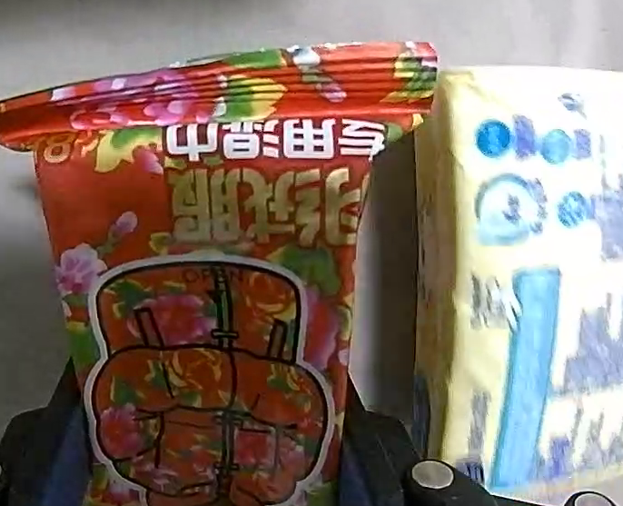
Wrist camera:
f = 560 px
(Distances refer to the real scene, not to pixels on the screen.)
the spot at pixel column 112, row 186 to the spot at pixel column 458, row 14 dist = 12.2 cm
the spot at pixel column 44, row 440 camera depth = 8.1 cm
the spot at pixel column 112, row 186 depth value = 8.5 cm
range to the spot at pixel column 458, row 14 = 15.5 cm
